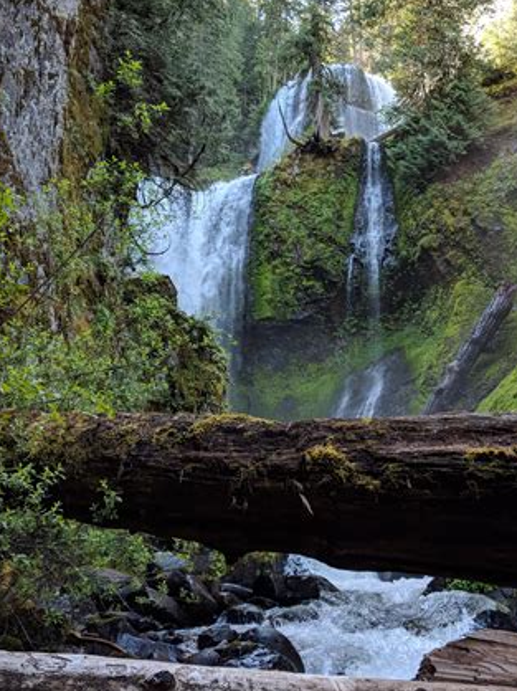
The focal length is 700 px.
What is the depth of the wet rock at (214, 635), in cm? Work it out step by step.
Opposite edges: (197, 645), (235, 630)
Real size ≈ 39.2 cm
Apparent size = √((235 − 197)² + (645 − 630)²) = 41 px
Distance from the camera = focal length × real size ÷ apparent size = 700 × 39.2 ÷ 41 = 669.3 cm
